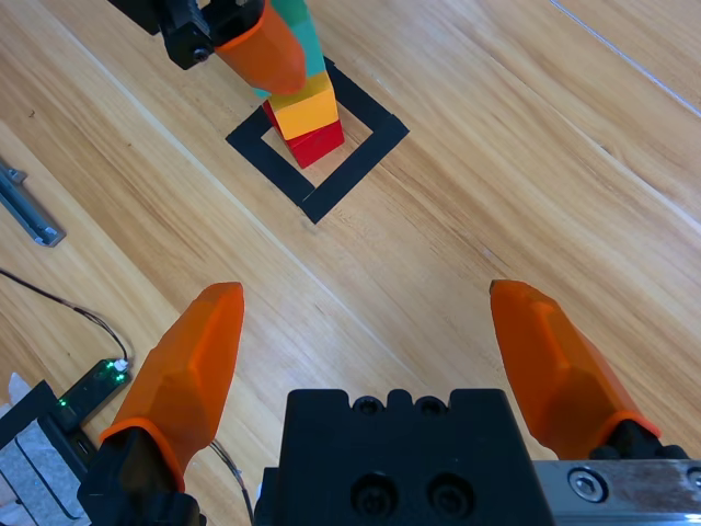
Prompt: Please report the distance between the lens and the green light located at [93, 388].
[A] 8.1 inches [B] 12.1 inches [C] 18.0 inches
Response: [B] 12.1 inches

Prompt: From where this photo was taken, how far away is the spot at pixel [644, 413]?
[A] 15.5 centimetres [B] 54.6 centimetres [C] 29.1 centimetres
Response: [C] 29.1 centimetres

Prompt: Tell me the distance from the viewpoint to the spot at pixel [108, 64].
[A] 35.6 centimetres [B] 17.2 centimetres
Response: [A] 35.6 centimetres

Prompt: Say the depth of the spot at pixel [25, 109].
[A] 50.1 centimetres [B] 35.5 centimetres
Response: [B] 35.5 centimetres

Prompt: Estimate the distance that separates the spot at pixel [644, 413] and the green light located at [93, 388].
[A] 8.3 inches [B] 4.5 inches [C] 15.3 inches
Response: [C] 15.3 inches

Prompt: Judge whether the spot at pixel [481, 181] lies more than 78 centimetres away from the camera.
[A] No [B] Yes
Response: [A] No

